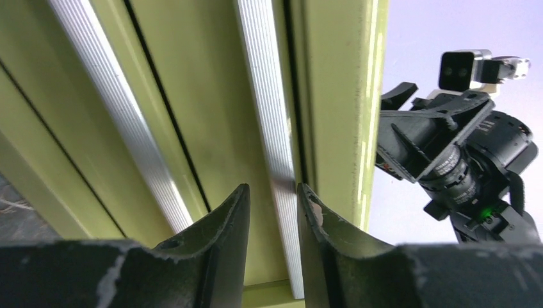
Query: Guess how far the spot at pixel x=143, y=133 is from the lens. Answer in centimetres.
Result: 13.3 centimetres.
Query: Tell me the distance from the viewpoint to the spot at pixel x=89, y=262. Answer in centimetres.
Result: The camera is 3.2 centimetres from the spot at pixel x=89, y=262.
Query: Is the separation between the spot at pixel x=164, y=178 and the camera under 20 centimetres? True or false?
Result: True
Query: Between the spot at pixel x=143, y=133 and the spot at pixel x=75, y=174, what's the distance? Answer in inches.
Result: Approximately 2.5 inches.
